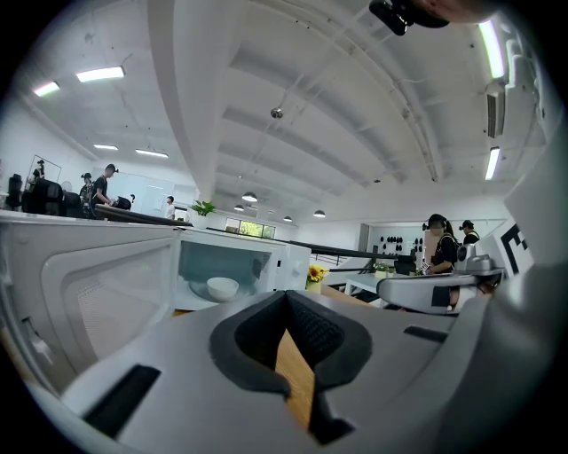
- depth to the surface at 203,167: 297cm
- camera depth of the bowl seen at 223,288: 39cm
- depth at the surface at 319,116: 233cm
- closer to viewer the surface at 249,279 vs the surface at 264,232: the surface at 249,279
